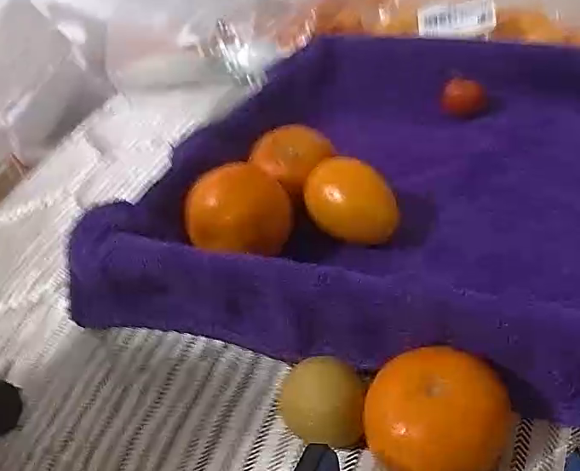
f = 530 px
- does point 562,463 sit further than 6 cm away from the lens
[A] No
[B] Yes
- [B]
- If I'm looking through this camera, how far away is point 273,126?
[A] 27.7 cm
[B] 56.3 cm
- [A]
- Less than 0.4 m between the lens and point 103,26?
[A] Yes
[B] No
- [B]
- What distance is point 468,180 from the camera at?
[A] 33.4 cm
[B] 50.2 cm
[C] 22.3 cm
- [C]
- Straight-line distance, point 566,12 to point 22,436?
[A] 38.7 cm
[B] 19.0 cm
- [A]
